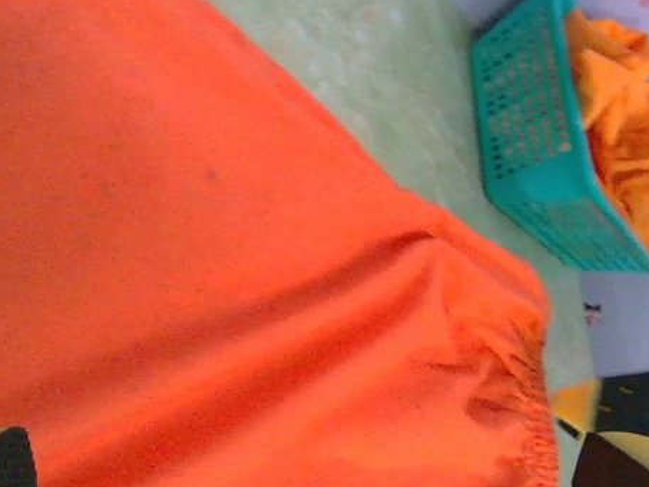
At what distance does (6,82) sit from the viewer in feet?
0.627

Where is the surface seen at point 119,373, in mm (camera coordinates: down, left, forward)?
(46, 73, 197)

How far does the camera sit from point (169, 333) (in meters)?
0.217

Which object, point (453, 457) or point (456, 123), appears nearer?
point (453, 457)

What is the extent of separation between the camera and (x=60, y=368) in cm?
18.2

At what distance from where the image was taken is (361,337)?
0.992 ft

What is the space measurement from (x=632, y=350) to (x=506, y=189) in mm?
387

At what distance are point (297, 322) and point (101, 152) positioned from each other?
0.118 meters

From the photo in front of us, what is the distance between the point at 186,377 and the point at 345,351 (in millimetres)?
97

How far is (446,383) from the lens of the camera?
35.0 cm

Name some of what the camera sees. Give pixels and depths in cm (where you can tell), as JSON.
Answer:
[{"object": "teal mesh basket", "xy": [539, 132]}, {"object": "fabric", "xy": [166, 262], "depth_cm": 22.5}]

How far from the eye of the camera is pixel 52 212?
19.3cm

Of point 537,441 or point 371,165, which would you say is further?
point 537,441

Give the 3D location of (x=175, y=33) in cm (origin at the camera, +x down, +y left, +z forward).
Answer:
(-10.1, 7.1, 26.6)

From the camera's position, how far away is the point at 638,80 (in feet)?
1.968

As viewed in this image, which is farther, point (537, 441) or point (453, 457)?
point (537, 441)

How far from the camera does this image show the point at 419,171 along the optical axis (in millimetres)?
468

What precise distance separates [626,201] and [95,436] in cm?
61.8
